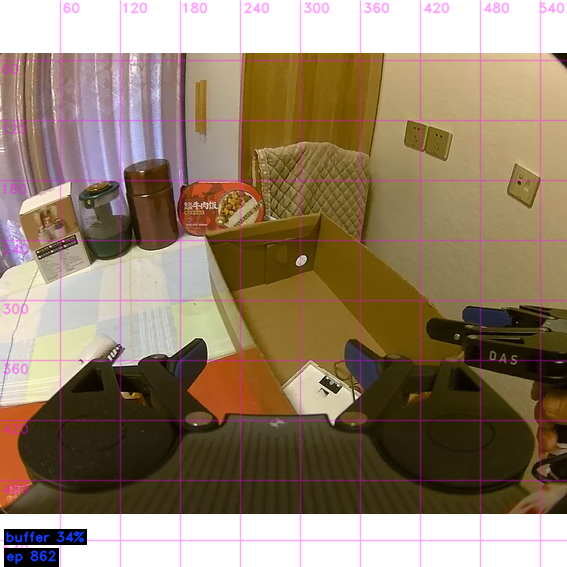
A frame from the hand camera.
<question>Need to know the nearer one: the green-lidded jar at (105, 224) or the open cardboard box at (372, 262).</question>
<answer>The open cardboard box.</answer>
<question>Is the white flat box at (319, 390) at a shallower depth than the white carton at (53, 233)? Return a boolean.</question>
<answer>True</answer>
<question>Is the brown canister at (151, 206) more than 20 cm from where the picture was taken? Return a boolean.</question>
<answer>True</answer>
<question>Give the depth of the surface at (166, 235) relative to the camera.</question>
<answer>58.1 cm.</answer>
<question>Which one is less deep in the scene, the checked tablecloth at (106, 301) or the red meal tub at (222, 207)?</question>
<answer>The checked tablecloth.</answer>
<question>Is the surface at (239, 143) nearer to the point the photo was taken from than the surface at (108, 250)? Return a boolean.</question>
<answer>False</answer>
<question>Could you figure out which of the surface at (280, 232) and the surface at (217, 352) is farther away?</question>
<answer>The surface at (280, 232).</answer>
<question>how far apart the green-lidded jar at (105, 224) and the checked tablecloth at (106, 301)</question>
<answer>18.1 cm.</answer>
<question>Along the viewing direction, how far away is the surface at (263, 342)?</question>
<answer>39.9 cm.</answer>
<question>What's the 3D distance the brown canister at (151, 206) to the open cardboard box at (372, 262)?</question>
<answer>46.5 cm.</answer>
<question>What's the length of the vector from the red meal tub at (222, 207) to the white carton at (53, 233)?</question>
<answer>40.6 cm.</answer>
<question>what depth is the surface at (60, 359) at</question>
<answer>31.9 cm.</answer>
